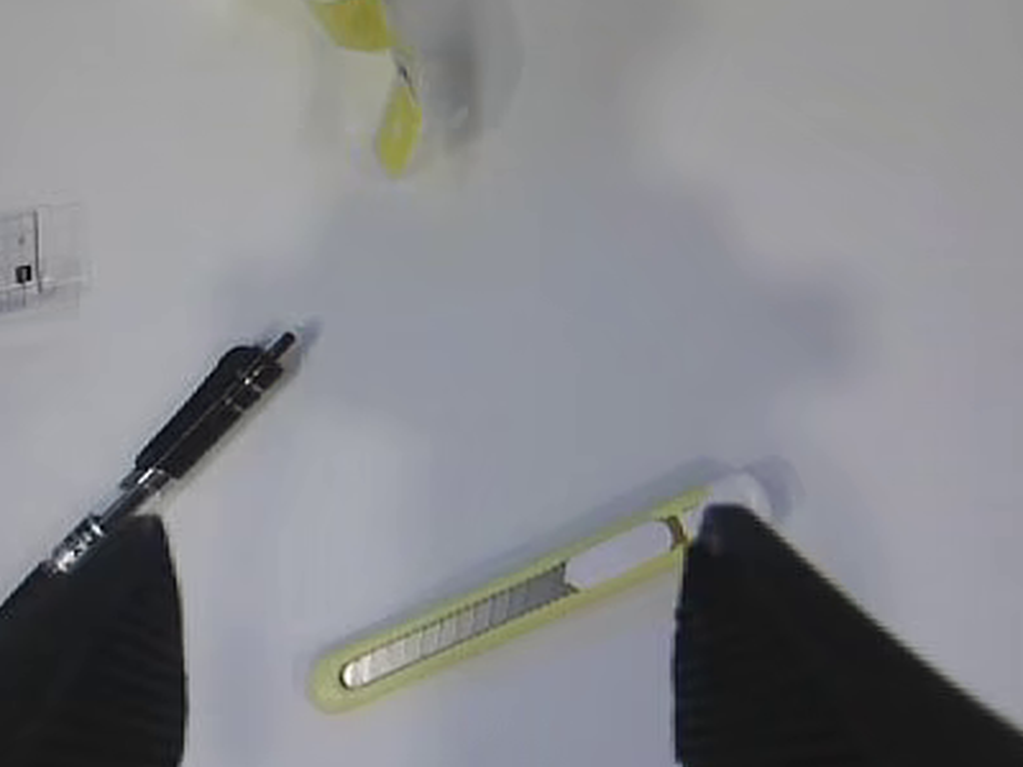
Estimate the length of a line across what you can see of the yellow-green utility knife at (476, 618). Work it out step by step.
Actual size ~ 12.8 cm
Opposite edges: (310, 692), (766, 491)
Size in the image = sqrt((766 - 310)**2 + (692 - 491)**2) = 498 px
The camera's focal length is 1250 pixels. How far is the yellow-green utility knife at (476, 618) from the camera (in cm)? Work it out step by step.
Distance from the camera = focal length * actual size / size in the image = 1250 * 12.8 / 498 = 32.1 cm
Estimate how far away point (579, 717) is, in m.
0.32
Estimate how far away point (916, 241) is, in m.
0.32
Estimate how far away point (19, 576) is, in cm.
36.1
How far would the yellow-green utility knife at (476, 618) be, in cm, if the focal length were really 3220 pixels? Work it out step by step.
Distance from the camera = focal length * actual size / size in the image = 3220 * 12.8 / 498 = 82.8 cm
